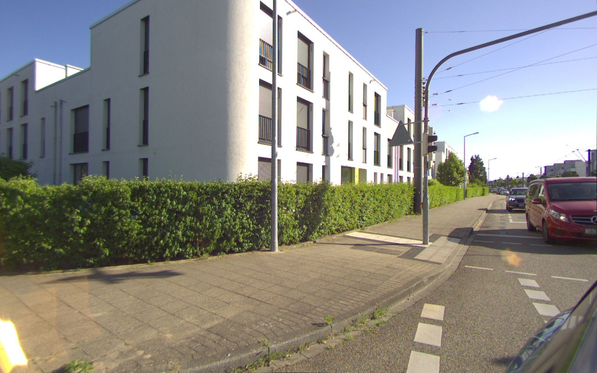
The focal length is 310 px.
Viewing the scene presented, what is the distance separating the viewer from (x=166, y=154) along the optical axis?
1191 cm

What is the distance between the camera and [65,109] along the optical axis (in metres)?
17.1

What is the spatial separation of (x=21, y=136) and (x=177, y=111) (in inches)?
683

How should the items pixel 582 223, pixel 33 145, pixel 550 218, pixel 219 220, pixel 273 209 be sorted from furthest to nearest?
pixel 33 145 > pixel 550 218 > pixel 582 223 > pixel 273 209 > pixel 219 220

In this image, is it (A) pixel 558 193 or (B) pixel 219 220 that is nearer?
(B) pixel 219 220

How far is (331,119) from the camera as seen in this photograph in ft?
53.9

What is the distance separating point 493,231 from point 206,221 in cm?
1051

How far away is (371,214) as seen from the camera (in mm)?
11722

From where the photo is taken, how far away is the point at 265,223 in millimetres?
6807

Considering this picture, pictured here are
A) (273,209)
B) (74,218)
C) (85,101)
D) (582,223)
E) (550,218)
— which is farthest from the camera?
(85,101)

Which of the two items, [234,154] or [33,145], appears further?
[33,145]

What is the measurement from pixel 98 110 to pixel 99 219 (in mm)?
12349

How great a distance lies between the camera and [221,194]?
6.20 m

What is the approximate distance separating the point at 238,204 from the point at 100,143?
11.8 metres

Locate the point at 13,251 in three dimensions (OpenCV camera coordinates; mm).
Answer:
(-4784, 1124, 5258)

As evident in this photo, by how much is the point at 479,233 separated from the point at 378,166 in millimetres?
12259

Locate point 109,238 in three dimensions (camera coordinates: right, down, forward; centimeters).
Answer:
(-316, 92, 528)

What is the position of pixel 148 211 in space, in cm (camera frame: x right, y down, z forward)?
(-259, 49, 545)

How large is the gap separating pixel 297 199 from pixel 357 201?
11.7ft

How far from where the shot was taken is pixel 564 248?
7.91 meters

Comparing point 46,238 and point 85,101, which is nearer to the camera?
point 46,238

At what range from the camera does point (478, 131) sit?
40753mm

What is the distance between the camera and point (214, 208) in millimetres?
6048
